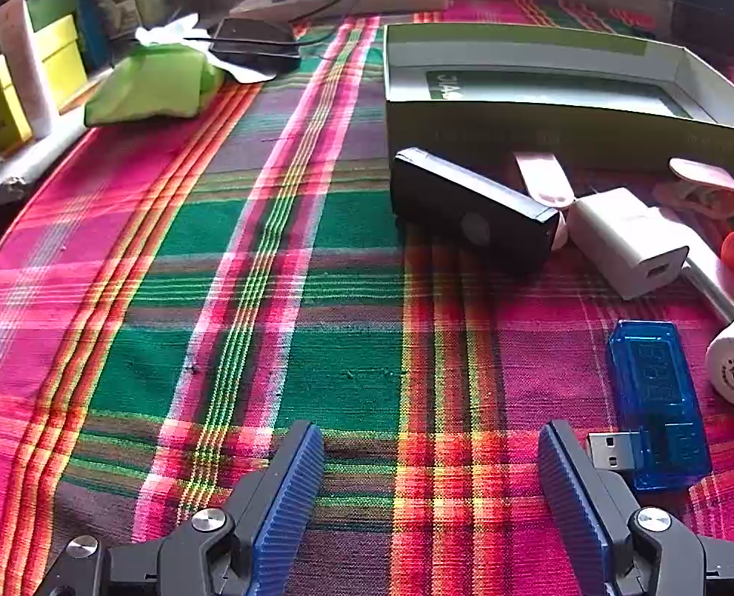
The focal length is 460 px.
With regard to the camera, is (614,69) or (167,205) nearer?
(167,205)

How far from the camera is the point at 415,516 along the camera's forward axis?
4.25 inches

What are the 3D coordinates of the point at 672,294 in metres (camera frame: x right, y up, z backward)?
(0.115, 0.002, -0.145)

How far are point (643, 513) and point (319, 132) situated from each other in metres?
0.236

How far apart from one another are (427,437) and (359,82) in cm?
25.0

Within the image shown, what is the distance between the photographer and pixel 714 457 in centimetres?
10.2

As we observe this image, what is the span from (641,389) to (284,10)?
0.516 meters

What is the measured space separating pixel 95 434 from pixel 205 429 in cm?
4.5

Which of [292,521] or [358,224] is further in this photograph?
[358,224]

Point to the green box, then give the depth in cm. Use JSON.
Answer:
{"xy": [579, 121], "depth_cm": 18.0}

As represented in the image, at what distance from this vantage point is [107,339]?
0.161 meters

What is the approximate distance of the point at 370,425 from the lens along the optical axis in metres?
0.128

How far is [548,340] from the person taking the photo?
0.139m

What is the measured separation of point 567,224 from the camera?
16.4 centimetres

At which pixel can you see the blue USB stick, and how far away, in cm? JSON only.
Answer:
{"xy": [657, 406], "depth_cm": 10.6}

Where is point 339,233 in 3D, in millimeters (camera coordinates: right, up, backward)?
(-11, 26, -184)

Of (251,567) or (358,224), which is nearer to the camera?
(251,567)

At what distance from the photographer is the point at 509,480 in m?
0.111

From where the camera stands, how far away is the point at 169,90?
10.49 inches

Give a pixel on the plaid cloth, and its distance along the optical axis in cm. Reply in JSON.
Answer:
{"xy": [298, 343], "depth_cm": 14.9}
